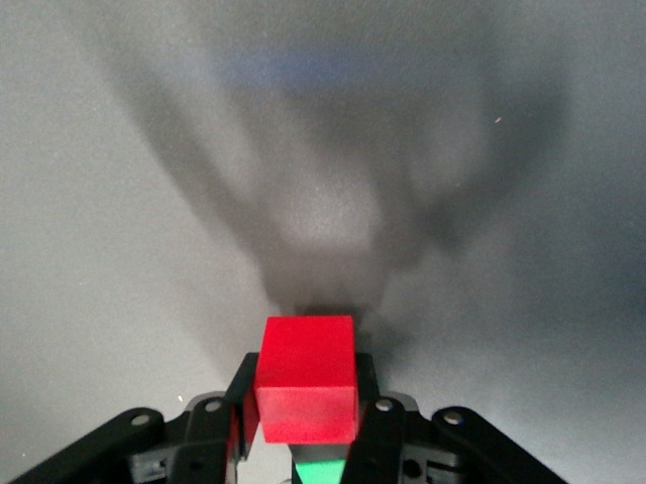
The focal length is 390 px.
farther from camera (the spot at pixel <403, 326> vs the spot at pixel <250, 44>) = The spot at pixel <403, 326>.
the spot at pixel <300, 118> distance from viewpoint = 0.126 metres.
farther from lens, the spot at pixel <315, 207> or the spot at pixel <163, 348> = The spot at pixel <163, 348>.
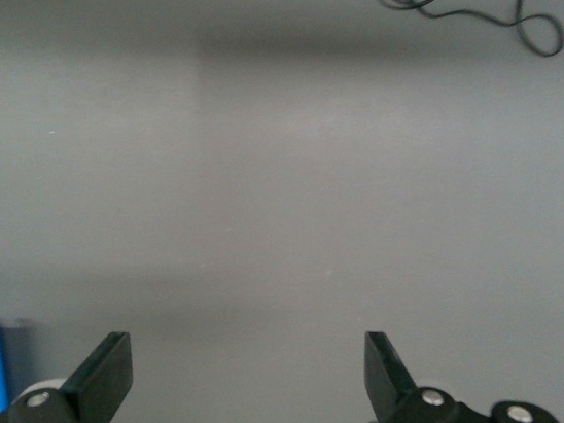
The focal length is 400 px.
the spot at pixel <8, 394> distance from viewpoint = 0.602 metres.
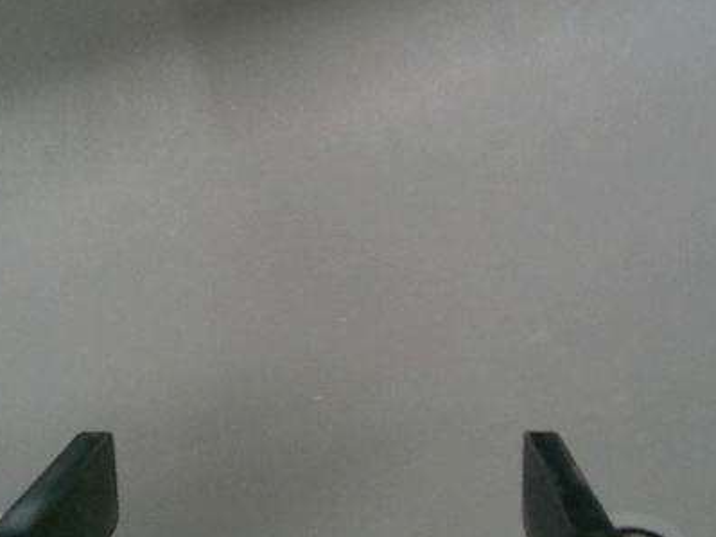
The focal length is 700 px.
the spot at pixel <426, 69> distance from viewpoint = 0.544 metres.
